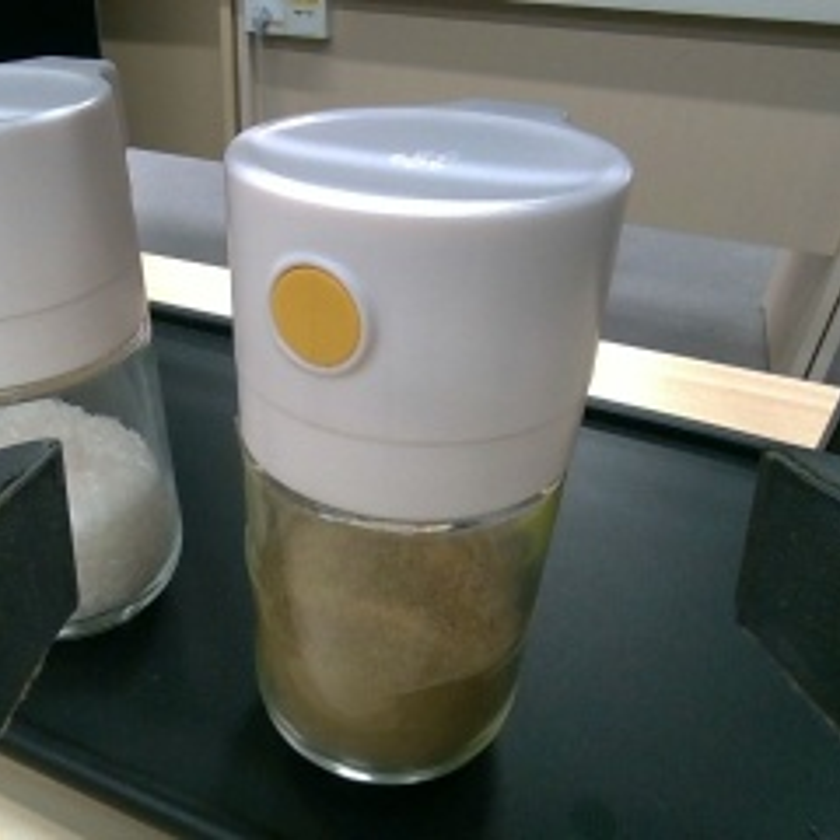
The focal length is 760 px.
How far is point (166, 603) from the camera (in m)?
0.210
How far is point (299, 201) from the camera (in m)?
0.096
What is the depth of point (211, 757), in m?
0.173
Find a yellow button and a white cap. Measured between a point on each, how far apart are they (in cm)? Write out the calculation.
Yellow button: at (313, 306), depth ≈ 10.1 cm
White cap: at (425, 218), depth ≈ 9.2 cm
Offset across the image ≈ 1.7 cm
Depth offset = 10.1 - 9.2 = 0.9 cm
Distance = √(offset across the image² + depth offset²) = √(1.7² + 0.9²) = 1.9 cm
